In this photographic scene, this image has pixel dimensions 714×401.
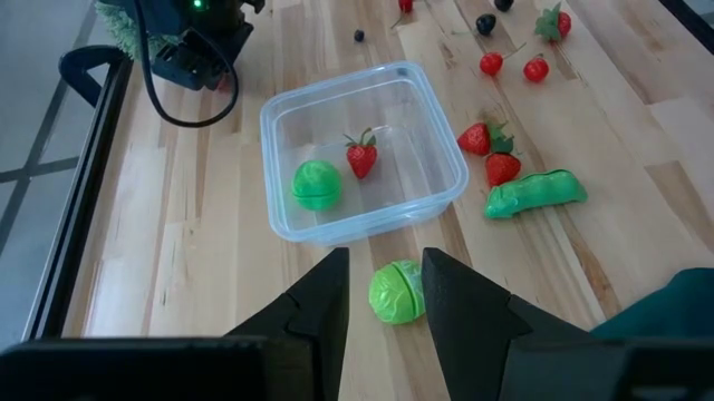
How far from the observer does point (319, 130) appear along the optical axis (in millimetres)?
424

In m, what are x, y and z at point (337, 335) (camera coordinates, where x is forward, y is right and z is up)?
(0.080, -0.005, -0.029)

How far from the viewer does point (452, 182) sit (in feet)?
1.08

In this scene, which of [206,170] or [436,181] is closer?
[436,181]

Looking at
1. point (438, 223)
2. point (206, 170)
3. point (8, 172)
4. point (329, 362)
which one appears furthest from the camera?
point (8, 172)

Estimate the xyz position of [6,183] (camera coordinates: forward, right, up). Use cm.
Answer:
(192.6, -190.5, 11.4)

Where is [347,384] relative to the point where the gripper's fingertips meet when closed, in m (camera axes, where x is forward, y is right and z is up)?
(0.184, -0.020, -0.128)

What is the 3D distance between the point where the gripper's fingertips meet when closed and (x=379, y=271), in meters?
0.20

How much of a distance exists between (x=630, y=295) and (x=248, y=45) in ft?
1.87

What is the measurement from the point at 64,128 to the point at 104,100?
2.11m

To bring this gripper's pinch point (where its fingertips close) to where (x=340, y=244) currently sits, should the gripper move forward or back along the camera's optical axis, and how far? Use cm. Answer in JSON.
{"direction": "forward", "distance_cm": 24.8}

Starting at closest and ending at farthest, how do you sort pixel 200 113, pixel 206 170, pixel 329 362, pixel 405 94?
pixel 329 362 < pixel 405 94 < pixel 206 170 < pixel 200 113

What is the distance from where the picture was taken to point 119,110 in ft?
1.71

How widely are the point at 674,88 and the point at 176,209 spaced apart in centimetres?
56.8

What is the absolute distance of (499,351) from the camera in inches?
2.42

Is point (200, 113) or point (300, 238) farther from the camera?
point (200, 113)

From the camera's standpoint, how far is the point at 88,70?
560 mm

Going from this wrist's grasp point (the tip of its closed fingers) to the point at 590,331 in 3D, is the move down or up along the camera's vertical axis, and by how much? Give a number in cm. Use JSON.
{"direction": "down", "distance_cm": 8.1}

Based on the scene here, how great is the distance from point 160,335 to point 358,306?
0.19 meters

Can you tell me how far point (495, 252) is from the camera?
32.8 cm

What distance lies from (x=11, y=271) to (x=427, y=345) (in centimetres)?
210.5

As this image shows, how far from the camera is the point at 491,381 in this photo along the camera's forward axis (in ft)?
0.21

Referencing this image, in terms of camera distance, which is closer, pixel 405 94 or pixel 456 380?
pixel 456 380

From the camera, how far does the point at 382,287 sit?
0.29 m

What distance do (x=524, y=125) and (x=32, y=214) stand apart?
2.28 meters

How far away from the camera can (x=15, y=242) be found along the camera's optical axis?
1.70 m

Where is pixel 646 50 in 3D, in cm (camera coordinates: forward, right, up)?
(42.1, 33.8, 18.2)
